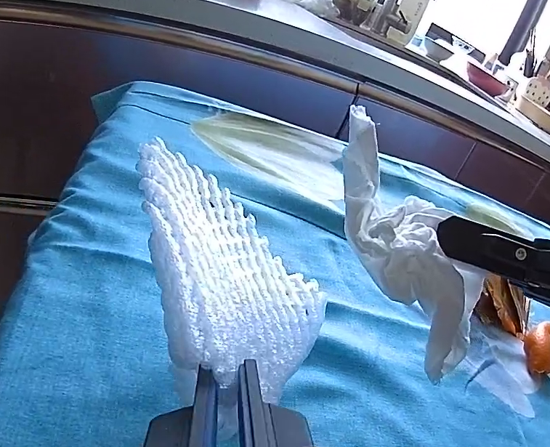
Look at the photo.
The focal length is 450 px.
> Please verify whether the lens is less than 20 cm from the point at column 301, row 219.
No.
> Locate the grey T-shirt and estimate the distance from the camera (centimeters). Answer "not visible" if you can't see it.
not visible
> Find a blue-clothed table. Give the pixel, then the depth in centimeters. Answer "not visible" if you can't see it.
column 89, row 358, 17.5 cm
